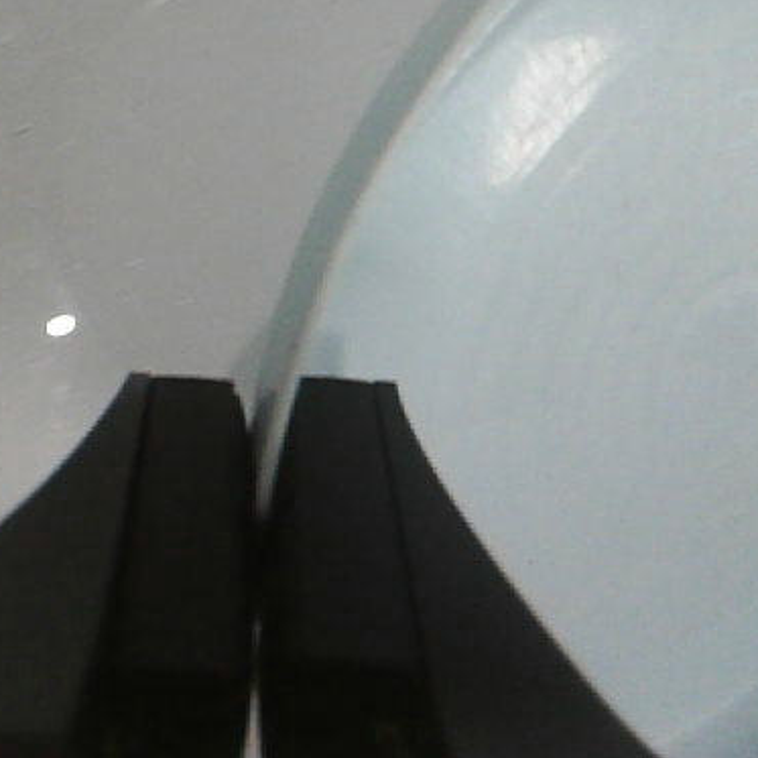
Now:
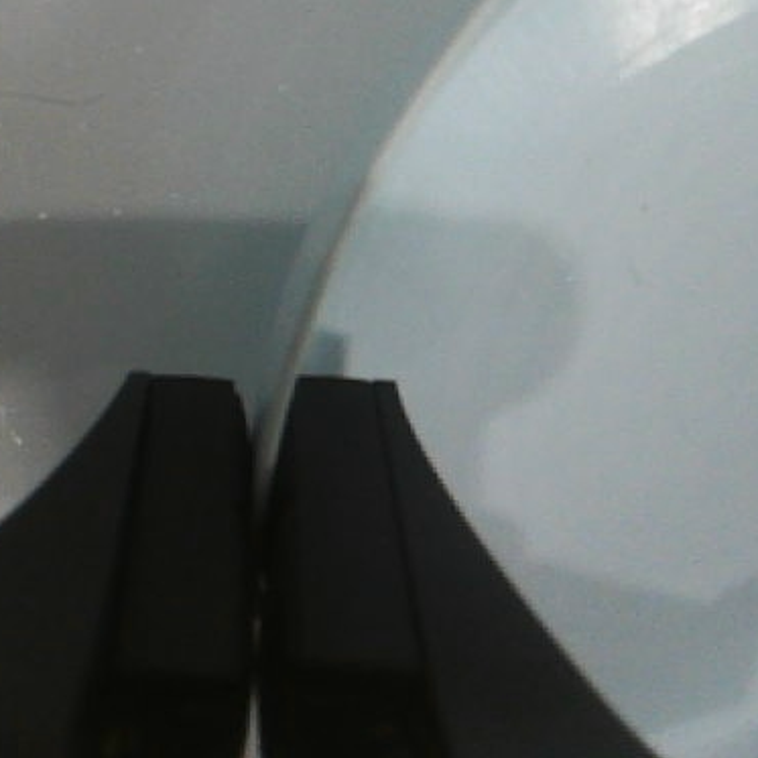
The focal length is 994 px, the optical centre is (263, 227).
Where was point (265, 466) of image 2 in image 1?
on the gripper
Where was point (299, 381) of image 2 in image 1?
on the gripper
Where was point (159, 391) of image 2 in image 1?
on the gripper
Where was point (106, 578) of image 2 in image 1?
on the gripper
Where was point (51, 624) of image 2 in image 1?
on the gripper
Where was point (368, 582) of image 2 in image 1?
on the gripper
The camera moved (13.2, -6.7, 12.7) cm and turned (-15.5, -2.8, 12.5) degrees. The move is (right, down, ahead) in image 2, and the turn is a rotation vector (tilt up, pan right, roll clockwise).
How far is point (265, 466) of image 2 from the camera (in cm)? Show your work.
In image 1: it moves with the camera, so can't triangulate
Depth: about 10.6 cm
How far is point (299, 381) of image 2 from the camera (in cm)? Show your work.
In image 1: it moves with the camera, so can't triangulate
Depth: about 11.5 cm
